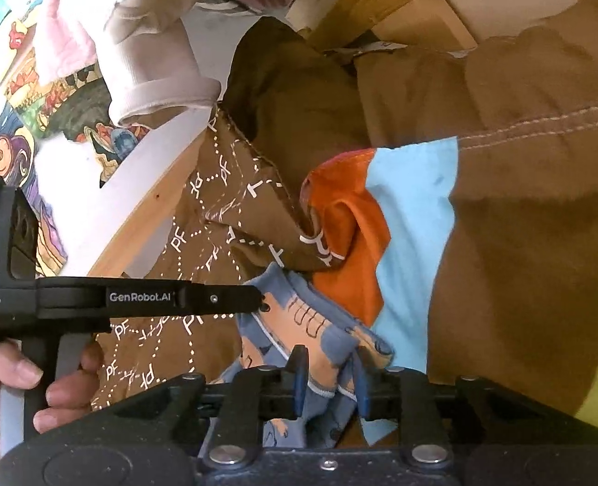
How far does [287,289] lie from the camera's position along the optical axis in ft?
0.691

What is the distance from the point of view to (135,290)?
152 millimetres

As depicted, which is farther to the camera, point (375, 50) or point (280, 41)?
point (280, 41)

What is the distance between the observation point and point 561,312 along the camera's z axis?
7.2 centimetres

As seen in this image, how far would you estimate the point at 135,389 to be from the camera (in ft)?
1.114

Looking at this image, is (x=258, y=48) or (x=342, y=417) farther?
(x=258, y=48)

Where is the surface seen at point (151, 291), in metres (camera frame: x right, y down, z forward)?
(-0.073, 0.022, 0.158)

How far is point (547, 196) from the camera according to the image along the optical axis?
7.5 centimetres

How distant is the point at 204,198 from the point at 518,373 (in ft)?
1.431

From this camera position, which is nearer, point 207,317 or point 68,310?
point 68,310

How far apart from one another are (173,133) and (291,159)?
410 mm

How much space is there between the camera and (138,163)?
601mm

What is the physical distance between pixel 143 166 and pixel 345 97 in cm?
45.4

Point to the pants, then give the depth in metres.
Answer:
[297,317], 0.193 metres

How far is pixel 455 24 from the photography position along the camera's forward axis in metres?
0.269

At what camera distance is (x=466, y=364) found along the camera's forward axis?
10.3cm

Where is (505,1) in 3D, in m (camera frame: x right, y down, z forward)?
(0.173, -0.222, 0.208)

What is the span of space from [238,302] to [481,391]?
149mm
